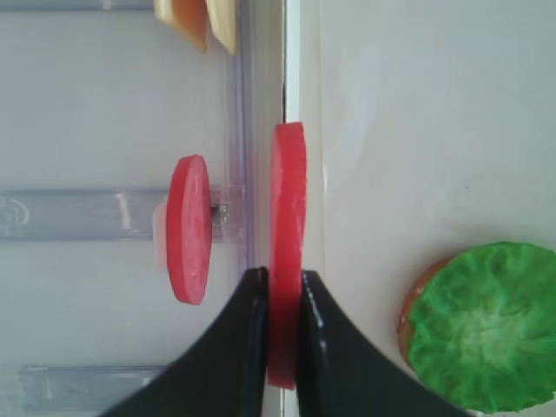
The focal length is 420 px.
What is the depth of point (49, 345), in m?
0.30
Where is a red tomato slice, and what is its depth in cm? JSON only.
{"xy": [288, 151], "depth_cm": 10.0}
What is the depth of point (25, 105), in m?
0.26
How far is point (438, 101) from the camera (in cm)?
26.0
